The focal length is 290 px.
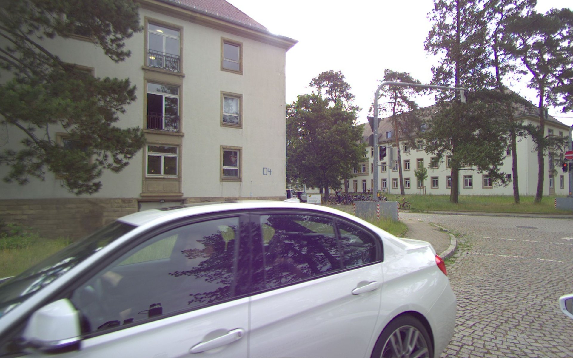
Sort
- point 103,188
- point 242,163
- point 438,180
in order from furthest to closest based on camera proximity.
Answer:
1. point 438,180
2. point 242,163
3. point 103,188

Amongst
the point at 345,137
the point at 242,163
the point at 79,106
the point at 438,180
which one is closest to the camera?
the point at 79,106

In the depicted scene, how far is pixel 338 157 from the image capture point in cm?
3364

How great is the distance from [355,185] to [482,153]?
166 feet

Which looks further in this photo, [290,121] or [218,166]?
[290,121]

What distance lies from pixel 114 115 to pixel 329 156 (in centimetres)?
2294

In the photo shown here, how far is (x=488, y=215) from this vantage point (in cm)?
1687

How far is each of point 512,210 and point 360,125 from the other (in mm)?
18025

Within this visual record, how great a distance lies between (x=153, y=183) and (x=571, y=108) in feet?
94.7

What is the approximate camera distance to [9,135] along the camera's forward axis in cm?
1385

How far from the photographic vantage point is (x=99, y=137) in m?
10.8

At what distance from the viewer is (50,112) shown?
7824 millimetres

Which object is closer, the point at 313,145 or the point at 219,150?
the point at 219,150

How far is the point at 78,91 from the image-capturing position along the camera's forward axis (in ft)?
33.2

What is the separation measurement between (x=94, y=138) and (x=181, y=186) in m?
7.35

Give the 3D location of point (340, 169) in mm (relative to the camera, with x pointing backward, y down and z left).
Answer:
(-35691, -1352, -6255)

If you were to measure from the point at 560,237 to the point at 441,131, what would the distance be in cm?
1624

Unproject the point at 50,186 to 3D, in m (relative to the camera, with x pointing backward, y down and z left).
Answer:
(-14.60, 0.27, 11.82)

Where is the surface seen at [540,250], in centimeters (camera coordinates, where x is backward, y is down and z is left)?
(-751, 170, -642)

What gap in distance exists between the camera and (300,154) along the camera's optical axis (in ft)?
116

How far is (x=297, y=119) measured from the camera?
107 feet

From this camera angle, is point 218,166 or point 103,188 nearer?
point 103,188

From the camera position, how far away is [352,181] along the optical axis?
7247 cm
